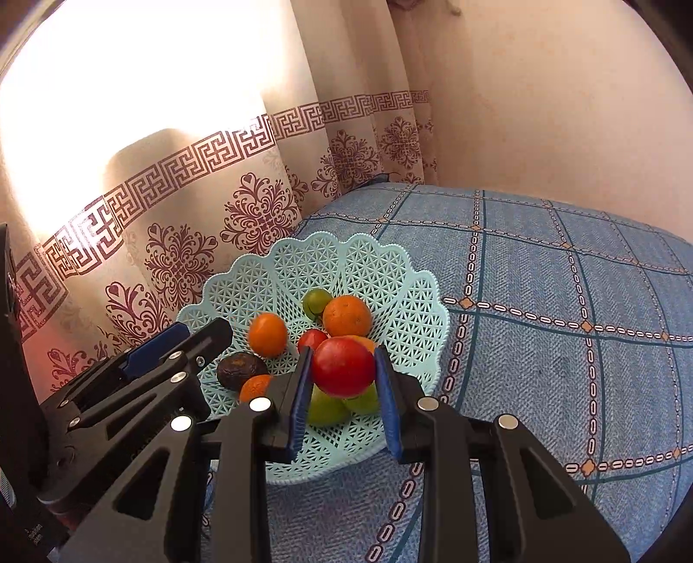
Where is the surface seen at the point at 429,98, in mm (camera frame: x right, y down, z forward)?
(321, -702, 782)

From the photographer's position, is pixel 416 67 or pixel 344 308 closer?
pixel 344 308

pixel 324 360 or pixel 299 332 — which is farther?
pixel 299 332

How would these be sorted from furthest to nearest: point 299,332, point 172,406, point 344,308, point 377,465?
point 299,332 > point 344,308 > point 377,465 > point 172,406

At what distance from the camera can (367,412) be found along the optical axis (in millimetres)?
145

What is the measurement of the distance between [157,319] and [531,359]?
12.87 inches

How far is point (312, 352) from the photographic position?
11.5 cm

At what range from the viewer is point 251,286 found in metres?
0.254

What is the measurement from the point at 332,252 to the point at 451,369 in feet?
0.489

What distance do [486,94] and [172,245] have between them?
3.392 ft

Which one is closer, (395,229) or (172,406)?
(172,406)

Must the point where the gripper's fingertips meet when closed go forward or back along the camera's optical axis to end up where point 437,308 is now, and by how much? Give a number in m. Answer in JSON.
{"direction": "forward", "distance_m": 0.036}

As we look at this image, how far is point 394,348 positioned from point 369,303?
53 millimetres

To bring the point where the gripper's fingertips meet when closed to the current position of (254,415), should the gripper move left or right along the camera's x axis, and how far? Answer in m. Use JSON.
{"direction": "left", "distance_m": 0.028}

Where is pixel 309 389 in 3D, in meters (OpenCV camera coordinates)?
(-0.014, 0.042, 0.101)

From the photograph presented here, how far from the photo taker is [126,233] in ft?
0.730

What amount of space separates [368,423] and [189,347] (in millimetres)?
111

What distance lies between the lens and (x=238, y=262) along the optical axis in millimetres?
248

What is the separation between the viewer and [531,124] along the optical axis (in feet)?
2.108

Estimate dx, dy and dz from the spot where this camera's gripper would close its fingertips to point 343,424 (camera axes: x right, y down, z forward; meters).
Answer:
(-0.001, 0.054, 0.028)

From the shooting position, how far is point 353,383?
0.106 metres

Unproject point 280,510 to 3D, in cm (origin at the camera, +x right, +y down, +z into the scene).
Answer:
(-4.1, 14.5, 12.3)

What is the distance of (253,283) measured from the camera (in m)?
0.254

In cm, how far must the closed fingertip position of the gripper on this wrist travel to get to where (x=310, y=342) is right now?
7.1

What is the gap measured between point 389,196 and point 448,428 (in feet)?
1.333

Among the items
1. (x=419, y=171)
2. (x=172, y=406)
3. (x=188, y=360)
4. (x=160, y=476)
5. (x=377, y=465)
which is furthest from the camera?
(x=419, y=171)

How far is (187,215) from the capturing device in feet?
1.023
